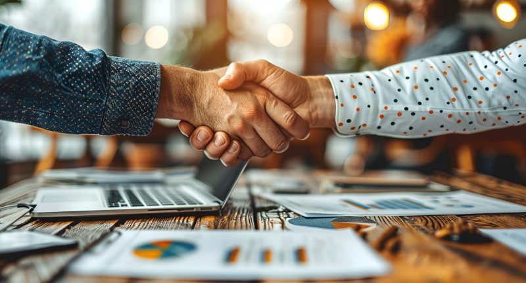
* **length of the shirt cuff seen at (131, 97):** 104 mm
